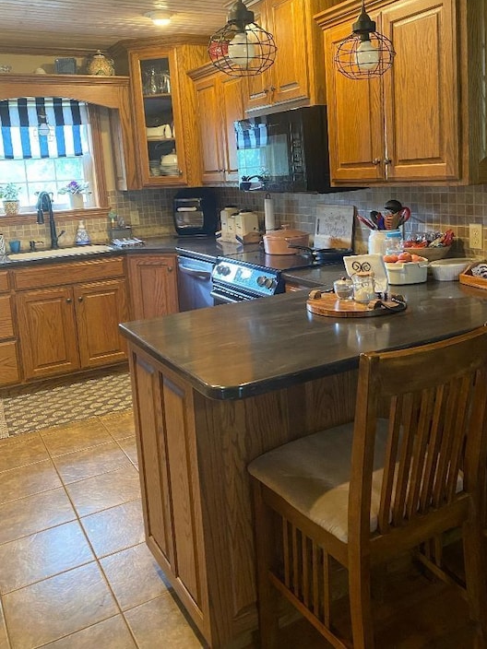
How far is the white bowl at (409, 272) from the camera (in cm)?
259.4
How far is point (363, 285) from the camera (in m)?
2.215
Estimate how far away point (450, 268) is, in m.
2.607
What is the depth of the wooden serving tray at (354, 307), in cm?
211.7
